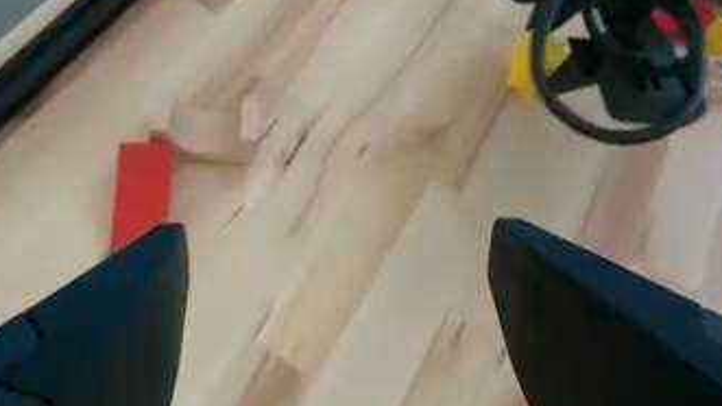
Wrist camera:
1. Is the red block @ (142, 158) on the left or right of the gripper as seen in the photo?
left
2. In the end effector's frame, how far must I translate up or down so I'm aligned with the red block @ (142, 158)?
3.6 in down
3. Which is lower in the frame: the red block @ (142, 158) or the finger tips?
The finger tips
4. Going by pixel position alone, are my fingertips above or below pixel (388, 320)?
Above
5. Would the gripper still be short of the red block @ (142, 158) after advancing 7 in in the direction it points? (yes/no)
Yes
